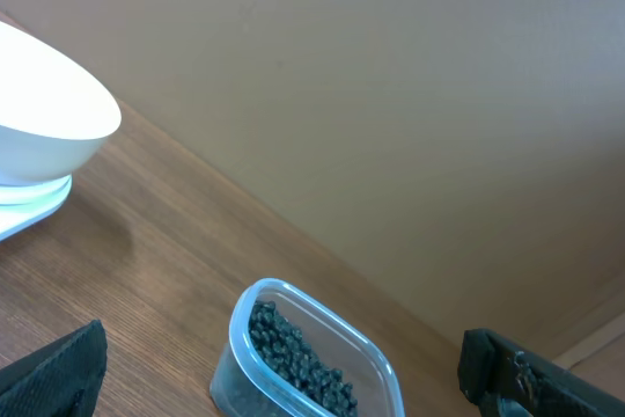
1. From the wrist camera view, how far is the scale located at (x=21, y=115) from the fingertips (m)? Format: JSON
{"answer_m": 0.363}
